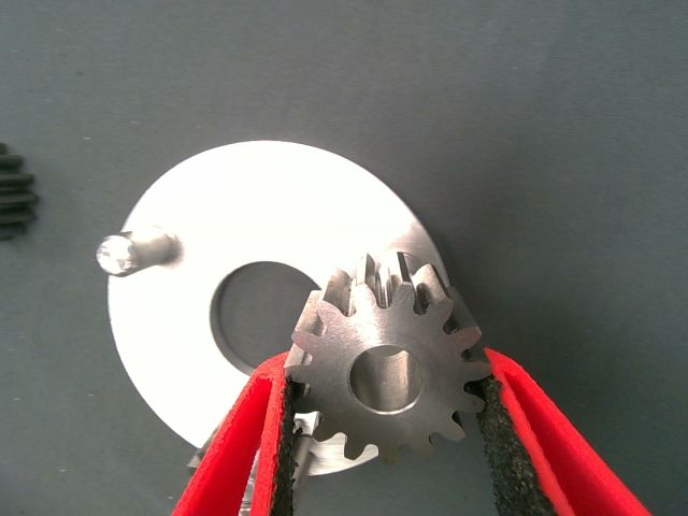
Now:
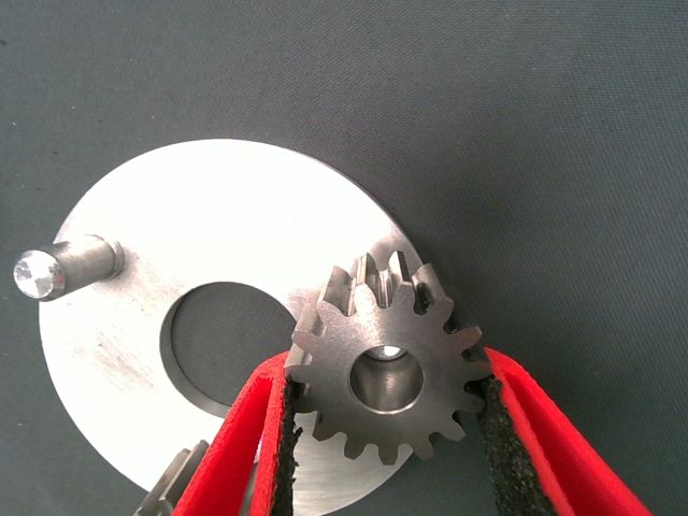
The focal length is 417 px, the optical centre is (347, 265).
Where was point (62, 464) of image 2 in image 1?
[126, 430]
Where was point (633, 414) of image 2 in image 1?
[624, 366]
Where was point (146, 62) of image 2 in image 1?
[192, 82]
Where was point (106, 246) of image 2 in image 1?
[164, 235]
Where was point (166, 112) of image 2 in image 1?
[209, 121]
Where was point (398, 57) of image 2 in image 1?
[400, 65]
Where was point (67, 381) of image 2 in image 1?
[131, 353]
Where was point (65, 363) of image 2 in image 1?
[129, 338]
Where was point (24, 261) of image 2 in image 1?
[104, 244]
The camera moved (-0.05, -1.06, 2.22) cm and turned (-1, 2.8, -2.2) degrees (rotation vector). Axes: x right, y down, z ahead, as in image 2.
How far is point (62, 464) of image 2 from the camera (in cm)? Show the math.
Match in image 1: (126, 430)
Lens distortion: small
Corrected for the turn = (126, 430) rotated by (1, -2.8, 2.2) degrees = (95, 417)
Disparity in y = 417 - 464 = -47 px
Pixels from centre = 417 - 265 = 152 px
Depth = (focal length × move down - pixels from centre × move ahead) / disparity = (417 × (-1.06) - 152 × 2.22) / (-47) = (-442.02 - 337.44) / (-47) = -779.46 / (-47) = 16.6 cm
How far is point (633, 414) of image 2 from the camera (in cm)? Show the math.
Match in image 1: (624, 366)
Lens distortion: small
Corrected for the turn = (624, 366) rotated by (1, -2.8, 2.2) degrees = (591, 365)
Disparity in y = 365 - 414 = -49 px
Pixels from centre = 365 - 265 = 100 px
Depth = (focal length × move down - pixels from centre × move ahead) / disparity = (417 × (-1.06) - 100 × 2.22) / (-49) = (-442.02 - 222) / (-49) = -664.02 / (-49) = 13.6 cm
